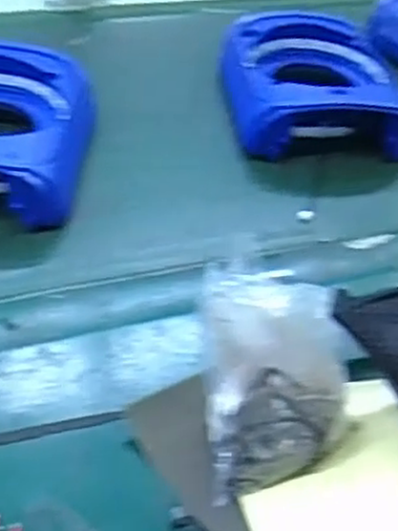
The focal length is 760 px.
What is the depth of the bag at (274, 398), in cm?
44.5
